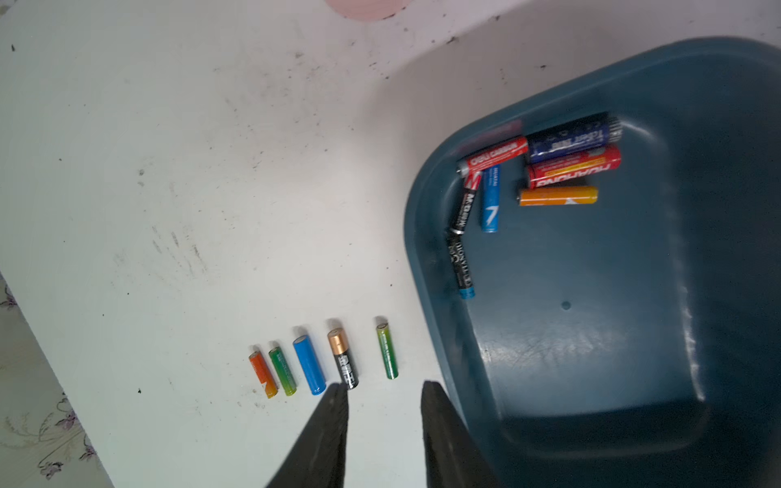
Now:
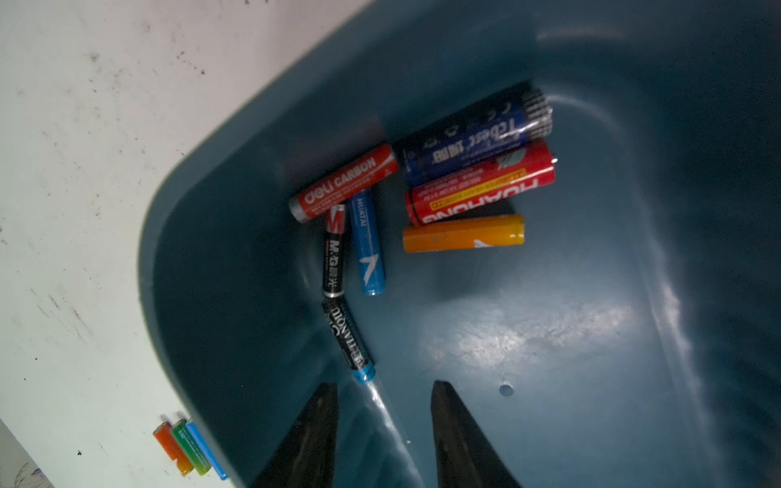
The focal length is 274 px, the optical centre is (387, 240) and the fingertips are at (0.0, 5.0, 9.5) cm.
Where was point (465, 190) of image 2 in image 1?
[568, 167]
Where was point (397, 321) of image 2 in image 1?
[498, 254]
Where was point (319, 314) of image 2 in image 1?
[443, 247]
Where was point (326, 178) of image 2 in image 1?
[484, 151]
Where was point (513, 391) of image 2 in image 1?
[570, 306]
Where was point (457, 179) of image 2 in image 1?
[563, 160]
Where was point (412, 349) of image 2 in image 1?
[507, 274]
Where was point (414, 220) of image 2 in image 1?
[531, 183]
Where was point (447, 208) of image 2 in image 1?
[554, 177]
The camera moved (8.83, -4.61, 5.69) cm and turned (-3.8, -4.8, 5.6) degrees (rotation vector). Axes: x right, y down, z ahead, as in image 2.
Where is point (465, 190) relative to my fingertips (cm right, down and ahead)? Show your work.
Same point in image 1: (568, 167)
Lens distortion: small
Without the rotation = (568, 167) rotated by (3.8, 4.8, -5.6) degrees = (598, 122)
Parallax in x = 598 - 465 = 133 px
Pixels from centre = 598 - 387 = 211 px
Depth = (focal length · move right - pixels from centre · move ahead) / parallax = (274 · 8.83 - 211 · 5.69) / 133 = (2419.42 - 1200.59) / 133 = 1218.83 / 133 = 9.2 cm
Right of the camera = (x - centre x) · depth / focal length = (465 - 387) · 9.2 / 274 = 2.6 cm
Down from the camera = (y - centre y) · depth / focal length = (190 - 240) · 9.2 / 274 = -1.7 cm
Offset = (right, down, depth) - fingertips = (2.6, -1.7, 9.2) - (0.0, 5.0, 9.5) = (2.6, -6.7, -0.3) cm
Between the fingers? no
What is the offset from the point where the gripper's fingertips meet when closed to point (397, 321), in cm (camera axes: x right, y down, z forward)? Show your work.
Same point in image 1: (498, 254)
Lens distortion: small
Without the rotation = (498, 254) rotated by (3.8, 4.8, -5.6) degrees = (526, 224)
Parallax in x = 526 - 397 = 129 px
Pixels from centre = 526 - 387 = 139 px
Depth = (focal length · move right - pixels from centre · move ahead) / parallax = (274 · 8.83 - 139 · 5.69) / 129 = (2419.42 - 790.91) / 129 = 1628.51 / 129 = 12.6 cm
Right of the camera ≈ 0.5 cm
Down from the camera ≈ 3.5 cm
Offset = (right, down, depth) - fingertips = (0.5, 3.5, 12.6) - (0.0, 5.0, 9.5) = (0.5, -1.5, 3.1) cm
Between the fingers? no
